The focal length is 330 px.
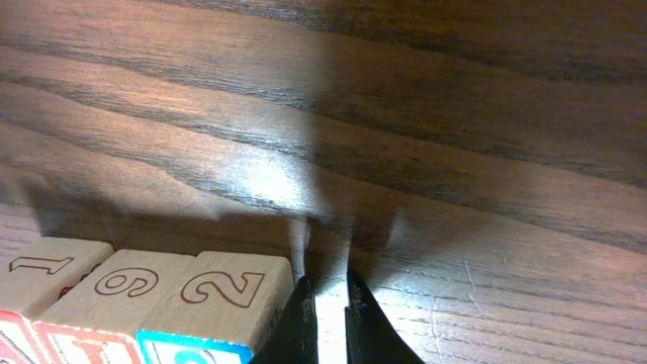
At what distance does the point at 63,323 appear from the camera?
7.9 centimetres

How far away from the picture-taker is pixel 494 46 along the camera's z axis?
0.209 ft

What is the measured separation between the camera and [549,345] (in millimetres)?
91

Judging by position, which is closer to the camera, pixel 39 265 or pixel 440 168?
pixel 440 168

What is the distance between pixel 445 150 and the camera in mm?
74

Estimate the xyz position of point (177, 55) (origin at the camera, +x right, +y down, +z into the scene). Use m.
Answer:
(-0.033, -0.029, 0.076)

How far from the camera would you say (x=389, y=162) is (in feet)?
0.254

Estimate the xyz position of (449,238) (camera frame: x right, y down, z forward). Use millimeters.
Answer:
(33, 15, 83)

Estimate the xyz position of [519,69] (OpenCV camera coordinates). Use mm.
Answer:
(39, -22, 65)

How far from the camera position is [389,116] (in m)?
0.073

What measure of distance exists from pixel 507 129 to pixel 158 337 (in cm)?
9.0

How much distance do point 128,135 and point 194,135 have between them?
0.020 m

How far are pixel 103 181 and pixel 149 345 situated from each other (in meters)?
0.050

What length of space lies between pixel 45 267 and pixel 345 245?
0.088 meters

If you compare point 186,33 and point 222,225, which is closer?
point 186,33

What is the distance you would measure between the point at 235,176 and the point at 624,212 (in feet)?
0.301

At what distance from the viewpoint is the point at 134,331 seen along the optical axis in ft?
0.250

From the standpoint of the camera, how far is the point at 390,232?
0.085 meters

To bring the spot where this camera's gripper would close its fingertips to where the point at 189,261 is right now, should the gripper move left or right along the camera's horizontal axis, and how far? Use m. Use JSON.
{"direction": "left", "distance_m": 0.039}

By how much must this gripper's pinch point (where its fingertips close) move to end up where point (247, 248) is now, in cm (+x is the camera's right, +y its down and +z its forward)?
(-2.1, -1.5, 0.2)

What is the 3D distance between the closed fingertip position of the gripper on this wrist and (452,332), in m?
0.040

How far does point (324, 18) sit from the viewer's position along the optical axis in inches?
2.65

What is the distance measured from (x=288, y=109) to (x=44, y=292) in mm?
81
